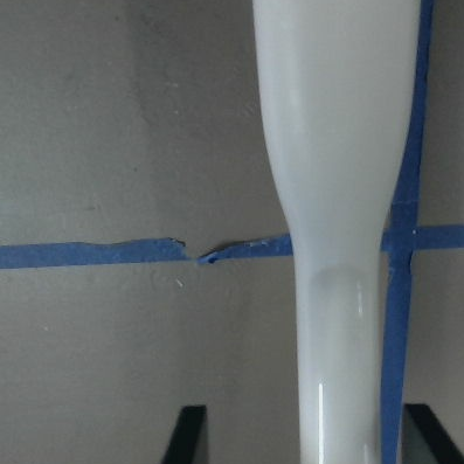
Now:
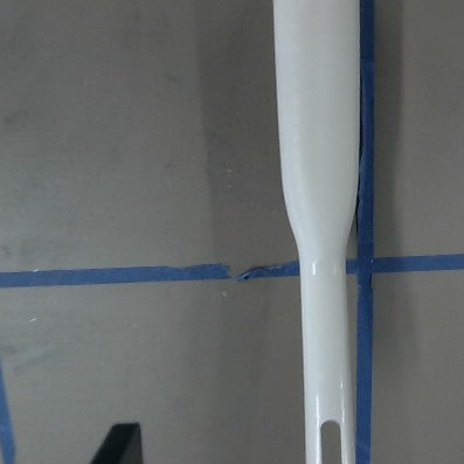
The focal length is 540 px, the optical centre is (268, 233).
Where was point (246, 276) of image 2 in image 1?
[212, 257]
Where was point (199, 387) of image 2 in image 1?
[152, 407]
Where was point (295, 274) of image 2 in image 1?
[289, 254]
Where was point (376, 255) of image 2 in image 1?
[422, 222]
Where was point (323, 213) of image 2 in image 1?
[341, 176]
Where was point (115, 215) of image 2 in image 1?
out of view
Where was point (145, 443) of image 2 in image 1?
out of view
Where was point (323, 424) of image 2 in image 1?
out of view
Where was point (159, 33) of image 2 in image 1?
out of view
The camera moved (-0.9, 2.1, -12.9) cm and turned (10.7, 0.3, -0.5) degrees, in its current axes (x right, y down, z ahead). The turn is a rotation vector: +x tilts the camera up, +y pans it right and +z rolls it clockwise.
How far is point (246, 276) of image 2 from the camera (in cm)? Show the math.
In image 1: (212, 257)
Lens distortion: small
With the camera's turn undone = (212, 257) rotated by (-10.7, -0.3, 0.5) degrees = (207, 360)
Parallax in y = 360 − 276 = 84 px
Pixels from centre = 360 − 233 = 127 px
Depth = (focal length × move down − pixels from centre × move ahead) ÷ parallax = (540 × 2.1 − 127 × (-12.9)) ÷ 84 = (1134 − (-1638.3)) ÷ 84 = 2772.3 ÷ 84 = 33.0 cm
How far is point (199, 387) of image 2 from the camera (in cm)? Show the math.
In image 1: (152, 407)
Lens distortion: small
With the camera's turn undone = (152, 407) rotated by (-10.7, -0.3, 0.5) degrees = (137, 526)
Parallax in y = 526 − 387 = 139 px
Pixels from centre = 526 − 233 = 293 px
Depth = (focal length × move down − pixels from centre × move ahead) ÷ parallax = (540 × 2.1 − 293 × (-12.9)) ÷ 139 = (1134 − (-3779.7)) ÷ 139 = 4913.7 ÷ 139 = 35.4 cm
